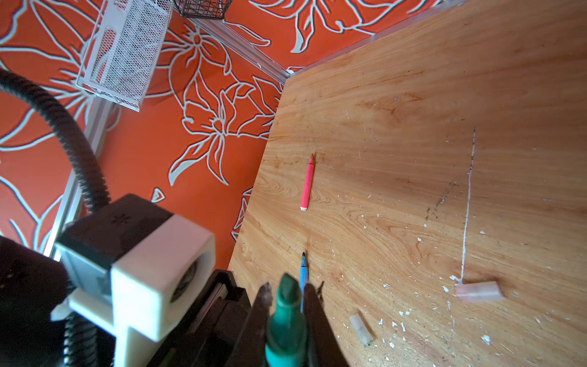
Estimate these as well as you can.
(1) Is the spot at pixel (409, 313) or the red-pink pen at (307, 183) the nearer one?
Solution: spot at pixel (409, 313)
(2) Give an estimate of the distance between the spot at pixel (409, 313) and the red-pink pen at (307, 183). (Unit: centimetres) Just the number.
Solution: 27.4
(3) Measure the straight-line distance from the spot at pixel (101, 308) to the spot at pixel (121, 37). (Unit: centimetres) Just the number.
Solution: 49.7
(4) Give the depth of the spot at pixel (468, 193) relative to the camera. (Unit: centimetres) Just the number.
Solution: 24.0
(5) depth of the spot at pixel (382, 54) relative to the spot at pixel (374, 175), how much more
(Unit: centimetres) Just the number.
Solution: 5.5
